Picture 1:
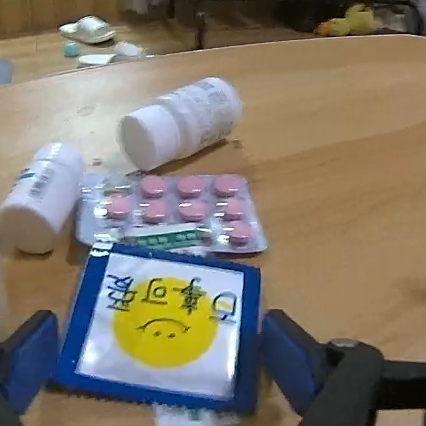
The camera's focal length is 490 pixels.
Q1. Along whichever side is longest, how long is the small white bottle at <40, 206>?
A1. 2.1 inches

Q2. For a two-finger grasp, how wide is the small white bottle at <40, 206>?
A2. 1.1 inches

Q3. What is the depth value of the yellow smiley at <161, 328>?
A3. 6.2 inches

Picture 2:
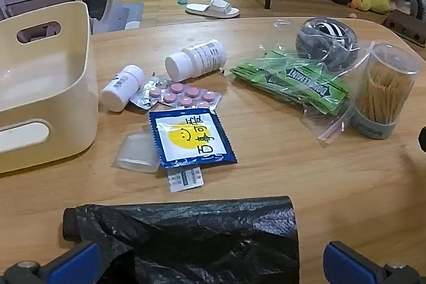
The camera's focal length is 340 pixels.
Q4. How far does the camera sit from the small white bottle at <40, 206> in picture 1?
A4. 7.3 inches

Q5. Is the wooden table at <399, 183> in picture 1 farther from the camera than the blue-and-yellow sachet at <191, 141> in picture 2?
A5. no

